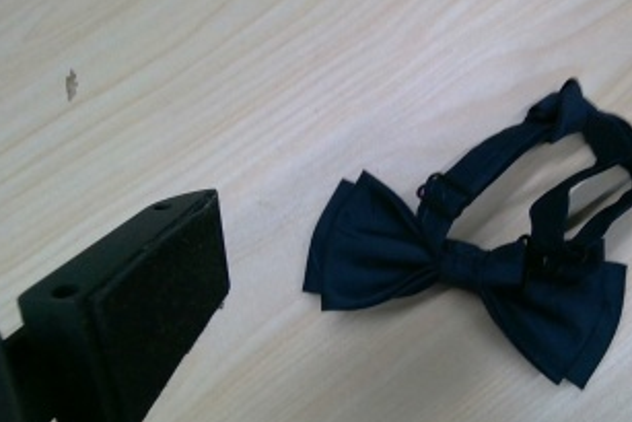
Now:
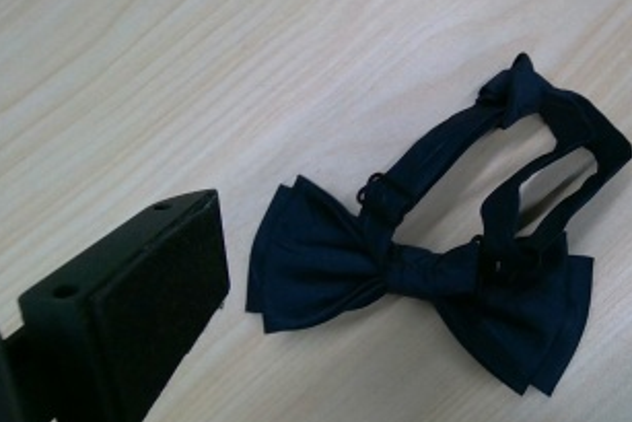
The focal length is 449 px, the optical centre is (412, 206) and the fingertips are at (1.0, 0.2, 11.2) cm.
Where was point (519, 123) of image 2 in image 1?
[564, 139]
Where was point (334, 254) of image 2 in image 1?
[391, 243]
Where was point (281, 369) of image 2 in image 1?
[331, 347]
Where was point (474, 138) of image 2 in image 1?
[525, 149]
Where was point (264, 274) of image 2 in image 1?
[324, 258]
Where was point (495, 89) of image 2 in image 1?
[545, 108]
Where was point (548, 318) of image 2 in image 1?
[584, 315]
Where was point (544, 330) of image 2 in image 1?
[580, 326]
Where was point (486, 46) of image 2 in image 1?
[536, 72]
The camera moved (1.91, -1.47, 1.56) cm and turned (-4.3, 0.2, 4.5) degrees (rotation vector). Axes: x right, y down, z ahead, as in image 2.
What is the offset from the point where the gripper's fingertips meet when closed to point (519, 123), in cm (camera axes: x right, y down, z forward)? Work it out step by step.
Match in image 1: (564, 139)
Lens distortion: small
With the camera's turn undone = (564, 139) rotated by (4.3, -0.2, -4.5) degrees = (557, 92)
Parallax in x = 557 - 519 = 38 px
Pixels from centre = 557 - 412 = 145 px
Depth = (focal length * move right - pixels from centre * move ahead) / parallax = (449 * 1.91 - 145 * 1.56) / 38 = (857.59 - 226.2) / 38 = 631.39 / 38 = 16.6 cm
Right of the camera = (x - centre x) * depth / focal length = (519 - 412) * 16.6 / 449 = 4.0 cm
Down from the camera = (y - centre y) * depth / focal length = (123 - 206) * 16.6 / 449 = -3.1 cm
Offset = (right, down, depth) - fingertips = (4.0, -3.1, 16.6) - (1.0, 0.2, 11.2) = (3.0, -3.3, 5.4) cm
Between the fingers? no
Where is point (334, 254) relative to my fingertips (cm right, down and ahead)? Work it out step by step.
Match in image 1: (391, 243)
Lens distortion: small
With the camera's turn undone = (391, 243) rotated by (4.3, -0.2, -4.5) degrees = (391, 211)
Parallax in x = 391 - 334 = 57 px
Pixels from centre = 391 - 412 = -21 px
Depth = (focal length * move right - pixels from centre * move ahead) / parallax = (449 * 1.91 - (-21) * 1.56) / 57 = (857.59 - (-32.76)) / 57 = 890.35 / 57 = 15.6 cm
Right of the camera = (x - centre x) * depth / focal length = (334 - 412) * 15.6 / 449 = -2.7 cm
Down from the camera = (y - centre y) * depth / focal length = (254 - 206) * 15.6 / 449 = 1.7 cm
Offset = (right, down, depth) - fingertips = (-2.7, 1.7, 15.6) - (1.0, 0.2, 11.2) = (-3.7, 1.5, 4.4) cm
Between the fingers? no
